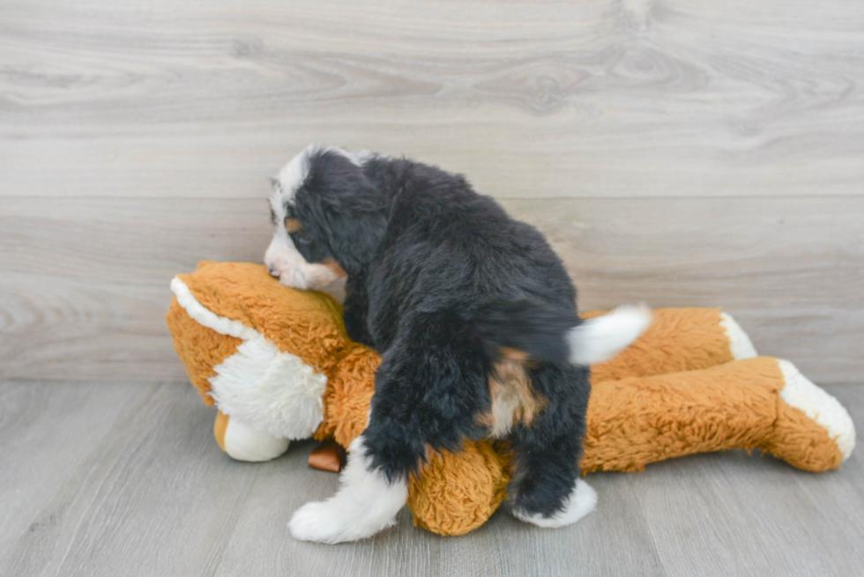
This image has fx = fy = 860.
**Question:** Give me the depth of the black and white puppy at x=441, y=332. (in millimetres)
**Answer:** I'd say 641 millimeters.

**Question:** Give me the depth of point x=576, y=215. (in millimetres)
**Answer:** I'd say 892 millimeters.

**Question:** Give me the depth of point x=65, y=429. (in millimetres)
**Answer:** I'd say 865 millimeters.

